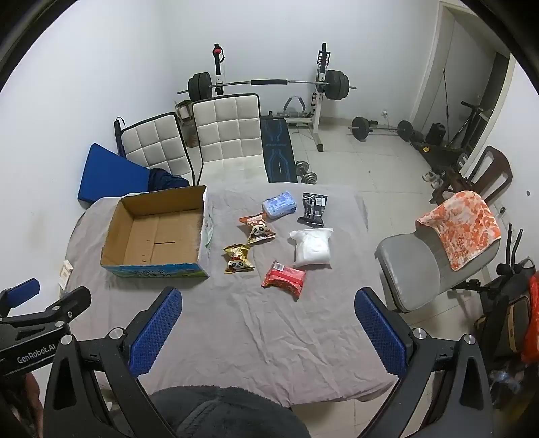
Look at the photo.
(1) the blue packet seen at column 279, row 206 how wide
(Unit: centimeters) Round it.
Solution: 6 cm
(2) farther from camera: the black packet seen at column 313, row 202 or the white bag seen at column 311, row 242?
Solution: The black packet
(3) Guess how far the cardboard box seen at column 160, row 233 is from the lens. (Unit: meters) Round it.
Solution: 0.62 m
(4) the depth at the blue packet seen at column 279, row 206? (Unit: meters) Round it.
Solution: 0.63 m
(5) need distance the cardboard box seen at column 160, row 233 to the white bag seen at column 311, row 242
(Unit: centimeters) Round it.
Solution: 48 cm
